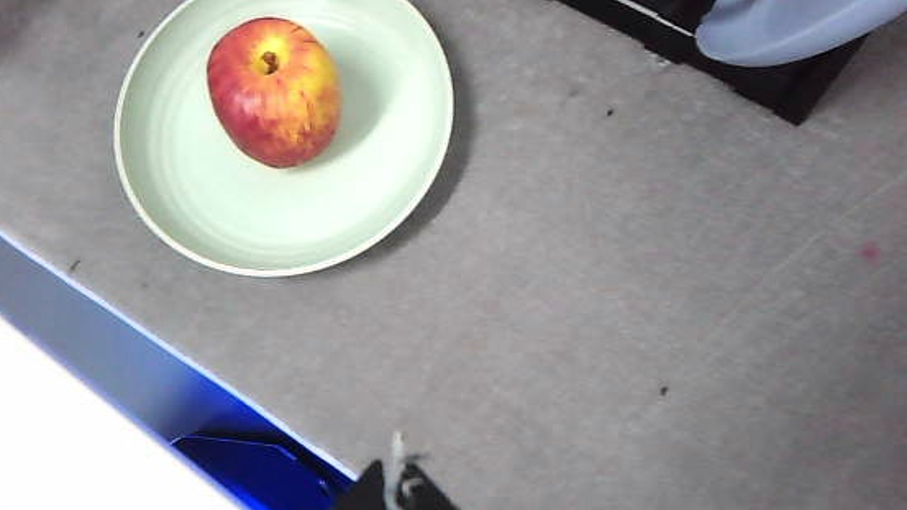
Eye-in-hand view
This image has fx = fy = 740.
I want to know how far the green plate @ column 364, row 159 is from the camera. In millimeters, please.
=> 437 millimeters
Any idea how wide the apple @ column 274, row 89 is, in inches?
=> 2.6 inches
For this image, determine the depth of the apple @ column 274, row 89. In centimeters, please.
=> 38.2 centimeters
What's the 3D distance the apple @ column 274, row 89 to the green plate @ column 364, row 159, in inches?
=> 2.9 inches
